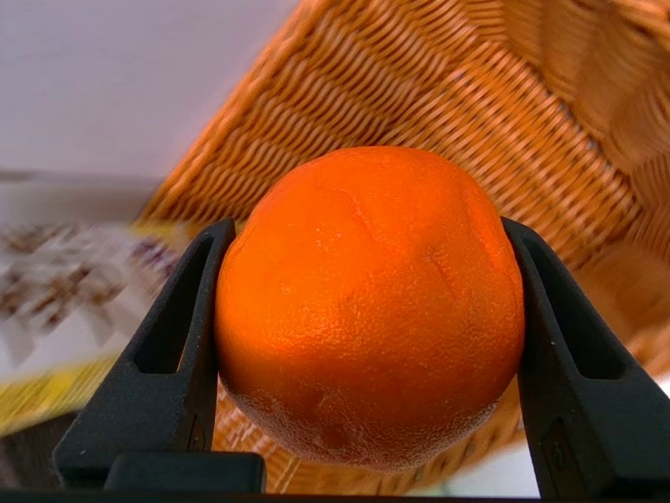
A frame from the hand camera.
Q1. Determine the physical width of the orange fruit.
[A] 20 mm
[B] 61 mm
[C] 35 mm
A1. B

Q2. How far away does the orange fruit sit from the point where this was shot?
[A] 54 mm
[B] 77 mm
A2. B

